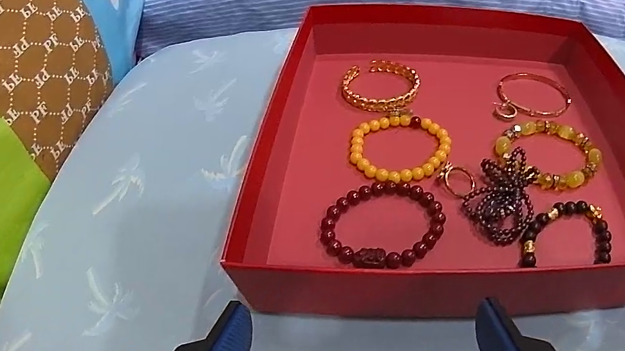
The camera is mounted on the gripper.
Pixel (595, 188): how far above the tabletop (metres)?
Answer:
~0.000 m.
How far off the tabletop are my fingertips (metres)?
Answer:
~0.057 m.
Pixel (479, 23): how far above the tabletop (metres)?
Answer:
~0.034 m.
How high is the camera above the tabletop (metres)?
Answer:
~0.180 m.
